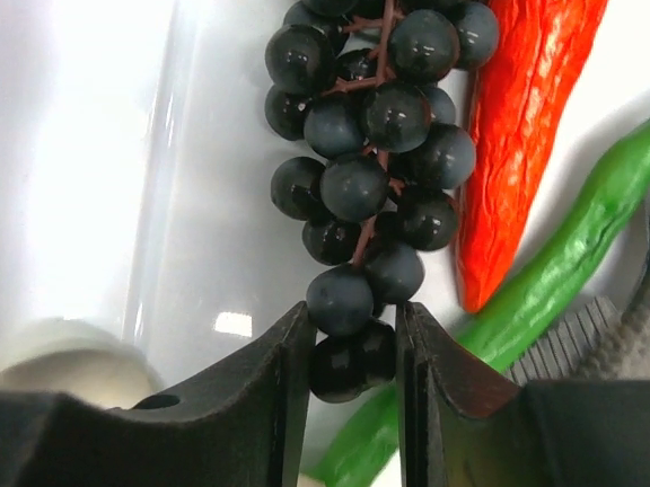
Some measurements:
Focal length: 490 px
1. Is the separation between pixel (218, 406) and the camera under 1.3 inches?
no
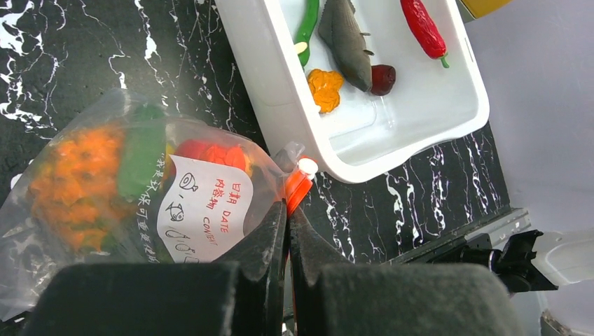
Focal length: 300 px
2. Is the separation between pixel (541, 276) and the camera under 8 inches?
no
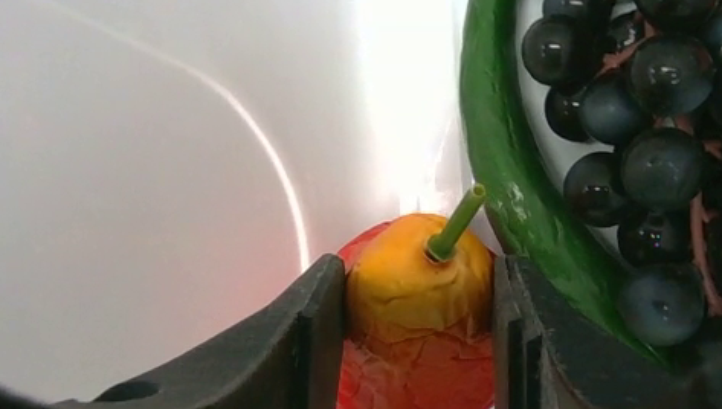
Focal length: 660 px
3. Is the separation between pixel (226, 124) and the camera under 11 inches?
yes
